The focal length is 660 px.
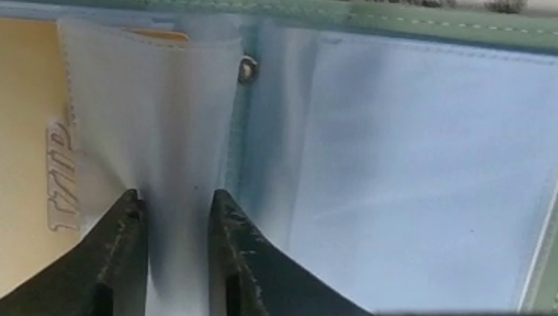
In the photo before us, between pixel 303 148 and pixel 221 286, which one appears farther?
pixel 303 148

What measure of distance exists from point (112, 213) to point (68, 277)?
3.5 cm

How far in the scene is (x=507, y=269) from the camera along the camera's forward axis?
158 millimetres

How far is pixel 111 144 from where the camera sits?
142mm

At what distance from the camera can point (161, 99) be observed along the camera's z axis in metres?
0.134

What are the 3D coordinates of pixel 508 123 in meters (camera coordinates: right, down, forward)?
(0.047, -0.008, 0.146)

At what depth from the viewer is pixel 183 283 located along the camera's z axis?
0.502 feet

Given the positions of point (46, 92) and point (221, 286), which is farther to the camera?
point (46, 92)

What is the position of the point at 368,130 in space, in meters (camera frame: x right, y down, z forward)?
(0.019, -0.006, 0.146)

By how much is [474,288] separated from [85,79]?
0.329ft

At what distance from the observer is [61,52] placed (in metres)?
0.138

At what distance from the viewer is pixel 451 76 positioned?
142 mm

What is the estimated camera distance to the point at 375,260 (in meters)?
0.157

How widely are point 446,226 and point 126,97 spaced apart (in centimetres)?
7.7

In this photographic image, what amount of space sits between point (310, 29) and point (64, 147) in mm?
62

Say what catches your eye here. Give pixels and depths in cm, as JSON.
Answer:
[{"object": "tan credit card", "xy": [5, 133], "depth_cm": 14.6}, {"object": "card holder", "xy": [440, 133], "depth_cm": 14.6}]

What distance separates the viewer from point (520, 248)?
6.14 inches
